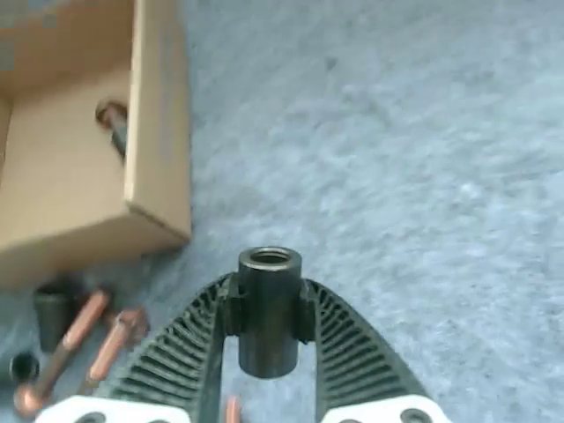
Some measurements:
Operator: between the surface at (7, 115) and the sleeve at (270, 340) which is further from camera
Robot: the surface at (7, 115)
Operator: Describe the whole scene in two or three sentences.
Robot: A gripper with two black ribbed fingers holds a dark, threaded metal cylinder above a mottled grey-blue surface. An open cardboard box at the upper left has a copper-coloured bolt-like part inside it. More copper-coloured and dark cylindrical parts lie on the surface at the lower left.
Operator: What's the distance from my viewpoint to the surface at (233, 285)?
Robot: 120 mm
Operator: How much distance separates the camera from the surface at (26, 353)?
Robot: 219 mm
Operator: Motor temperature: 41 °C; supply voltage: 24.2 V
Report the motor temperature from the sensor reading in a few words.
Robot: 41 °C
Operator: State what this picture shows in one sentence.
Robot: A gripper is holding a dark hollow metal cylinder near a cardboard box and some scattered copper-coloured and dark parts.
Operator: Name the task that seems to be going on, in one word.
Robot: Sorting
